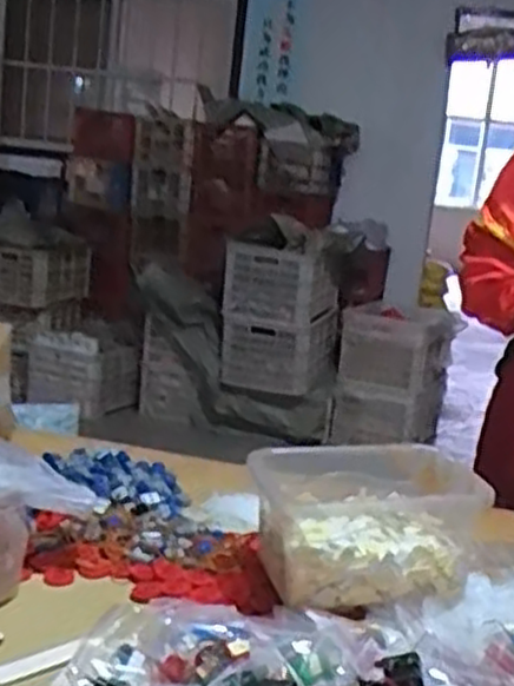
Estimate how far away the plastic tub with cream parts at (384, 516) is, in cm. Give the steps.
Edges: (259, 503), (493, 503)
Physical size ≈ 26.0 cm
Apparent size = 493 − 259 = 234 px
Focal length ≈ 880 px
Depth = focal length × physical size / apparent size = 880 × 26.0 / 234 = 97.8 cm
